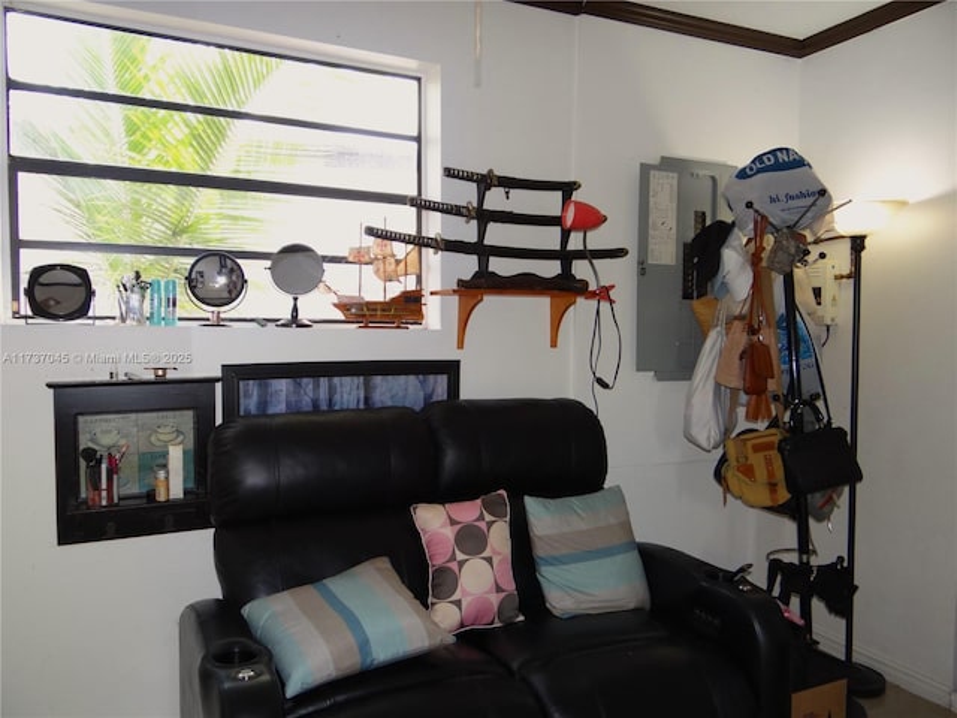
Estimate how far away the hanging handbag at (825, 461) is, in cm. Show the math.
Opposite edges: (783, 469), (855, 453)
Actual span ≈ 29.8 cm
Span in pixels = √((855 - 783)² + (469 - 453)²) = 74 px
Focal length ≈ 710 px
Distance from the camera = focal length × actual span / span in pixels = 710 × 29.8 / 74 = 285.9 cm
